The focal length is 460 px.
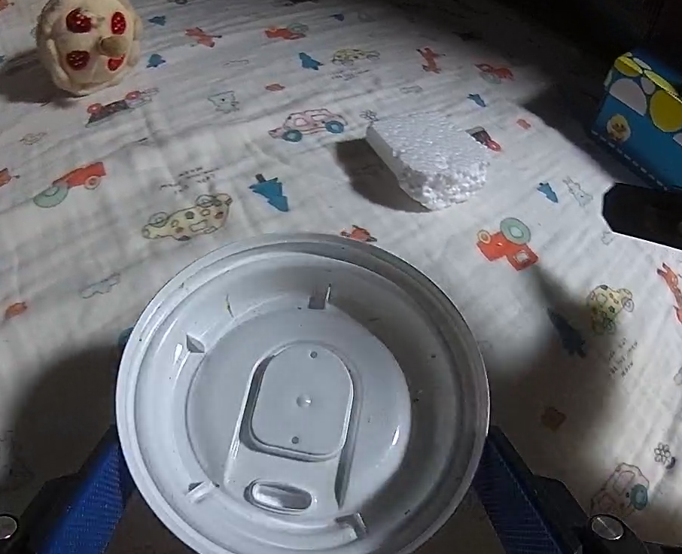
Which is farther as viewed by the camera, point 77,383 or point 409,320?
point 77,383

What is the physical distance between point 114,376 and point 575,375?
0.722 feet

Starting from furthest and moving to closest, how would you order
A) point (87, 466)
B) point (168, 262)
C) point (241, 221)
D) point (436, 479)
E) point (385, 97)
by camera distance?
point (385, 97)
point (241, 221)
point (168, 262)
point (436, 479)
point (87, 466)

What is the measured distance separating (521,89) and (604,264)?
0.208 m

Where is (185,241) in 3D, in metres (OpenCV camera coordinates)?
(-0.078, -0.018, 0.224)

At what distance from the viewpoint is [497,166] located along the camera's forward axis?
11.99 inches

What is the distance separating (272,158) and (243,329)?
0.552 ft

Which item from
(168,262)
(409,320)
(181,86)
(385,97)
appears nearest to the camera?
(409,320)

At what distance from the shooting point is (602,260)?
0.268 meters

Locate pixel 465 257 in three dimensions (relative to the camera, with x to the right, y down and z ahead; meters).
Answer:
(0.068, -0.011, 0.248)

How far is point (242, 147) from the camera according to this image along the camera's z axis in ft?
0.902

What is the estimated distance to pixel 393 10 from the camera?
46.7 cm

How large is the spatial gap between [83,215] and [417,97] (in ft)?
0.843

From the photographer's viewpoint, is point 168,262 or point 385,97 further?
point 385,97

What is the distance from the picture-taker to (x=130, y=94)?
29.9 centimetres

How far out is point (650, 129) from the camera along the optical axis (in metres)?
0.309

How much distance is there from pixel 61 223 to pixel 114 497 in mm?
182

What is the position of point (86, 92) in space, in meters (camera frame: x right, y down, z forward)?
(-0.187, -0.142, 0.291)

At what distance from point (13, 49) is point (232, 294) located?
1.391ft

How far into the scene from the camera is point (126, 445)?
9.7 cm

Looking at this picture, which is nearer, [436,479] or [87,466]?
[87,466]

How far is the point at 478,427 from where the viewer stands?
4.34 inches

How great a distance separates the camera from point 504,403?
0.198 meters
